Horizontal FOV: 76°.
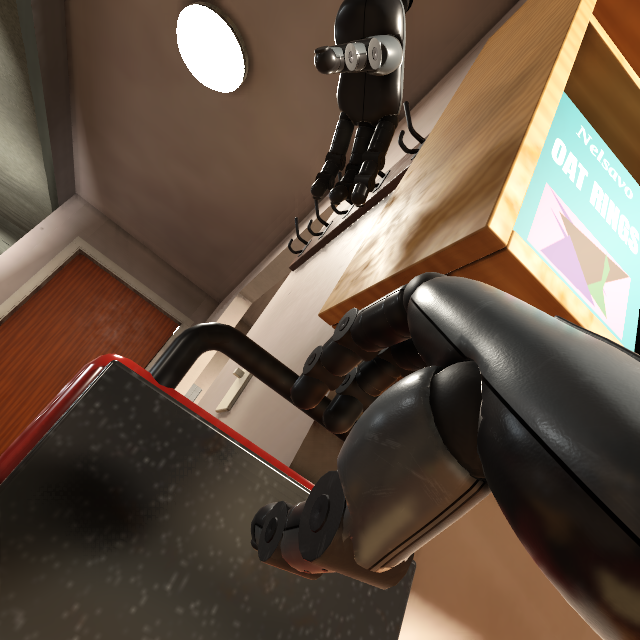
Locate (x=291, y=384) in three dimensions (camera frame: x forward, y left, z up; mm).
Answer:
(323, 23, -51)

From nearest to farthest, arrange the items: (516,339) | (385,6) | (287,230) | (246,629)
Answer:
(516,339), (246,629), (385,6), (287,230)

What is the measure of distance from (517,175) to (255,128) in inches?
69.98

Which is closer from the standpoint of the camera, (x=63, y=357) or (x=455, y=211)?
(x=455, y=211)

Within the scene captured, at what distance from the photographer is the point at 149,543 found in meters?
0.232

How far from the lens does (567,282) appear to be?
1.020 feet

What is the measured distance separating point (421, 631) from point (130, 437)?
0.319 metres

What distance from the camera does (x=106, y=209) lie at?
123.21 inches

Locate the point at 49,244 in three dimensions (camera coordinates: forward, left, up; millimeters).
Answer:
(2983, 1976, 552)

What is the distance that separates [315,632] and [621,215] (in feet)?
1.416

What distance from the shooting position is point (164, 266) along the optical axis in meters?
3.346

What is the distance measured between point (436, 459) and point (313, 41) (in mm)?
1632

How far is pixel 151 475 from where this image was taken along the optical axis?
0.243 m

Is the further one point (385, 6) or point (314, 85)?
point (314, 85)

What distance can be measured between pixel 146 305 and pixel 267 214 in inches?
61.84

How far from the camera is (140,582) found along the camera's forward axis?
0.223 m

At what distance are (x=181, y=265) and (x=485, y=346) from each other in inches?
134.43

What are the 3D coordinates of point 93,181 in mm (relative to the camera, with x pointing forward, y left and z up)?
(2884, 1599, 978)

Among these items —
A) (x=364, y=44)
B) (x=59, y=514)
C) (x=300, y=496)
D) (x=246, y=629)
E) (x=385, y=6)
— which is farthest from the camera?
(x=385, y=6)

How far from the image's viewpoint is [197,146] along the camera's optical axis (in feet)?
6.825

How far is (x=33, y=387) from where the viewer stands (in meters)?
2.783

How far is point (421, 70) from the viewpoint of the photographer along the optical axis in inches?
51.13

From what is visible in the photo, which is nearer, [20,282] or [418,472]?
[418,472]
